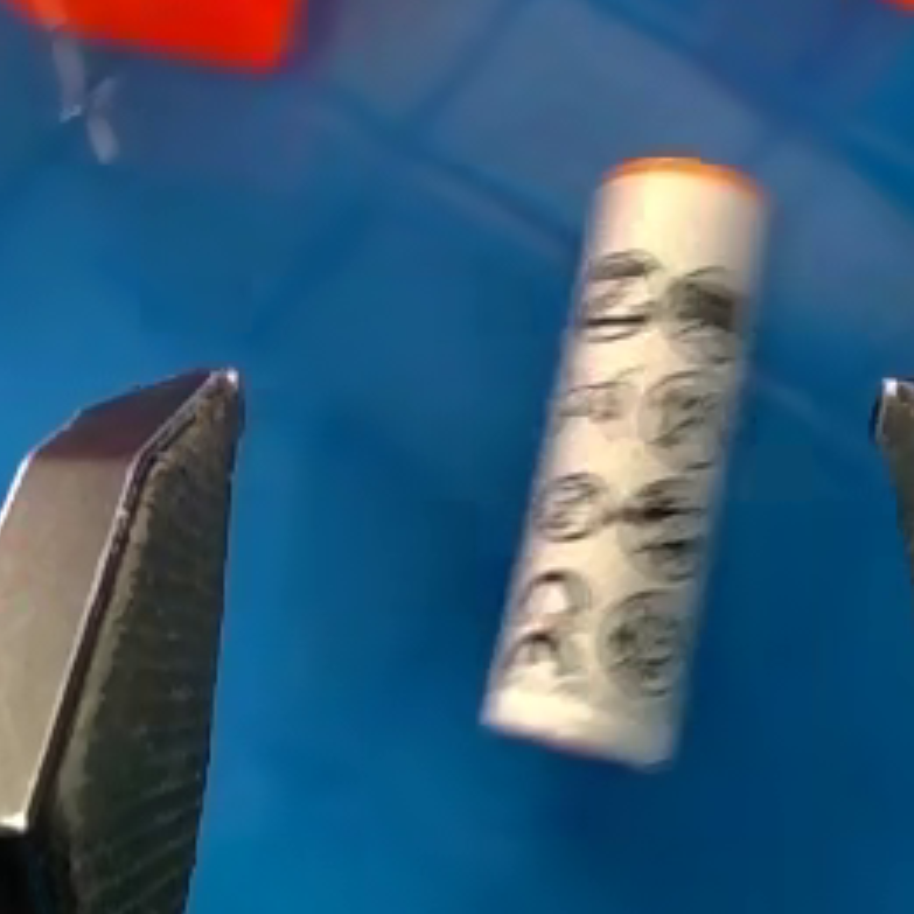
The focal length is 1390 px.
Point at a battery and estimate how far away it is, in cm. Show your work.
Location: (611, 579)
Endpoints: (575, 749), (692, 162)
Size in pixels = √((692 − 575)² + (749 − 162)²) = 599 px
Actual size ≈ 5.5 cm
Depth = focal length × actual size ÷ size in pixels = 1390 × 5.5 ÷ 599 = 12.8 cm
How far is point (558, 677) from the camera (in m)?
0.117
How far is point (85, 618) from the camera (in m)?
0.068
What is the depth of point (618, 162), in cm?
14.5
